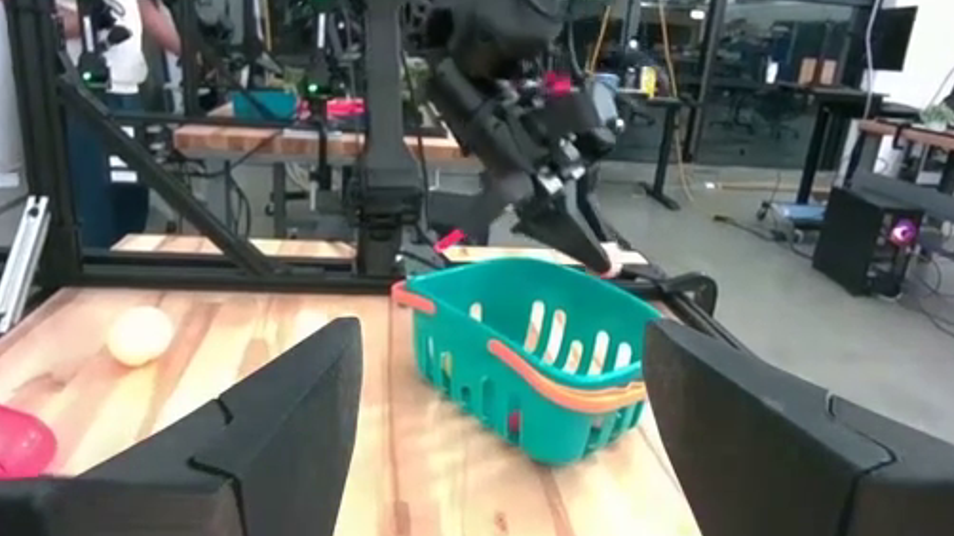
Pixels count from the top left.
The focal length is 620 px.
### What's the spacing between the jaw tips and the red ball near 0,443? Round it. Reply in plain English.
Distance from the fingertips to the red ball near 0,443: 0.42 metres.

